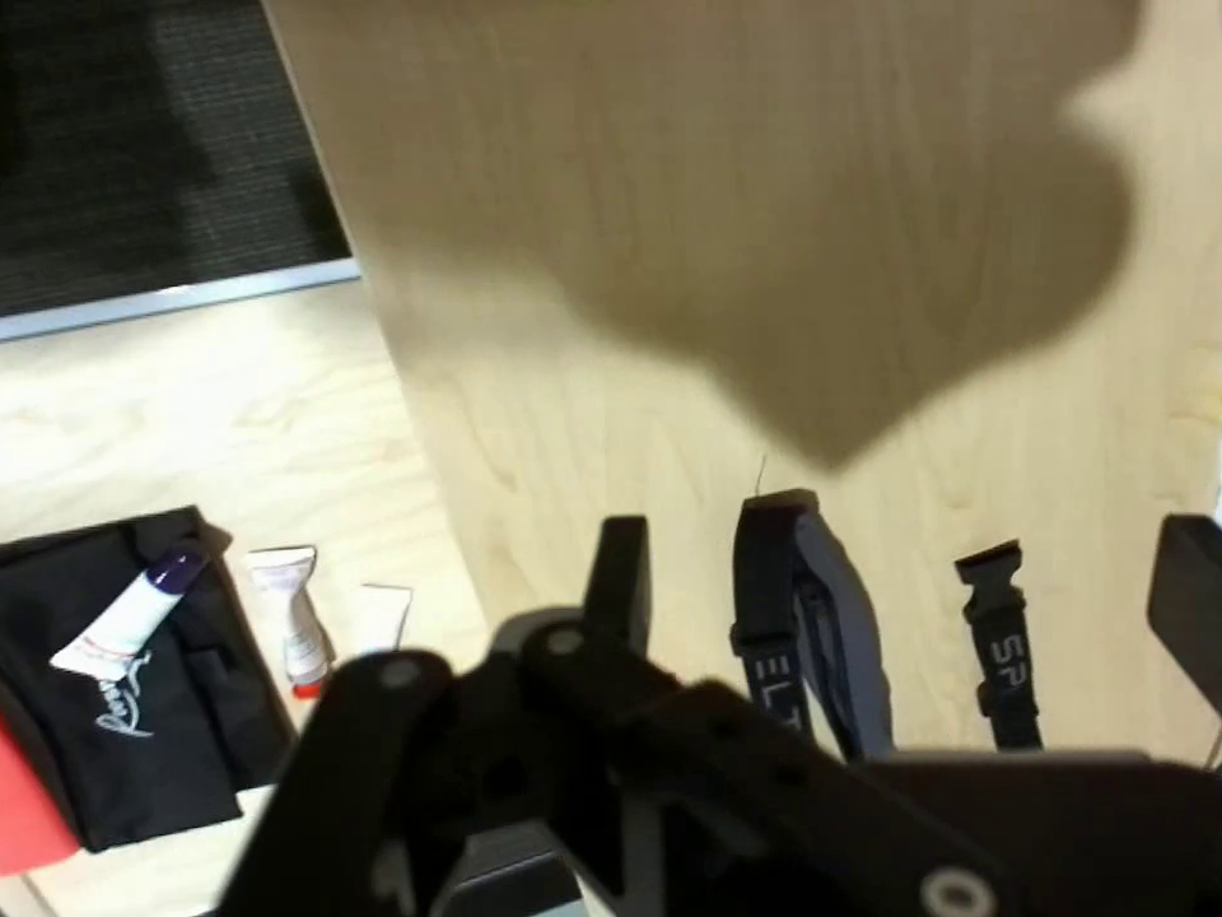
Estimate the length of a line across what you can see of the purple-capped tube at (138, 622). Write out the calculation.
Physical size: about 8.2 cm
Edges: (82, 676), (208, 555)
Size in pixels = sqrt((208 - 82)^2 + (676 - 555)^2) = 175 px
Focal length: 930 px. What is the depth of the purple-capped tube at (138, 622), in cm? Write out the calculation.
Distance = focal length * physical size / size in pixels = 930 * 8.2 / 175 = 43.6 cm
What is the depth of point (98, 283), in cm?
99.5
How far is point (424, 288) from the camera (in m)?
0.33
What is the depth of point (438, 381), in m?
0.35
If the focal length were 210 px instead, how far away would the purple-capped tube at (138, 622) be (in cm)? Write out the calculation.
Distance = focal length * physical size / size in pixels = 210 * 8.2 / 175 = 9.8 cm
